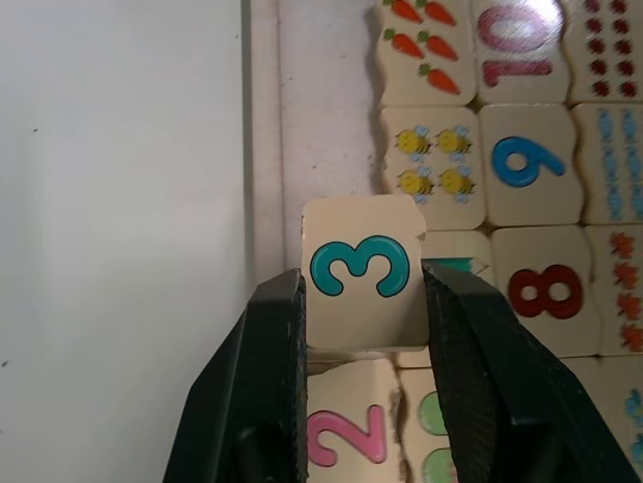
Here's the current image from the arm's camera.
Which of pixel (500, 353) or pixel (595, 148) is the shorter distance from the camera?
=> pixel (500, 353)
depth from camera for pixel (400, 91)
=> 135 mm
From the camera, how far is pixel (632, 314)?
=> 130 mm
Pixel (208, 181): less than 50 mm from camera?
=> no
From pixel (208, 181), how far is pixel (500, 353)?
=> 91 mm
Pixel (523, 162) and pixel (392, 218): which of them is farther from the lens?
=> pixel (523, 162)
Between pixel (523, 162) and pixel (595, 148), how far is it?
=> 23 mm
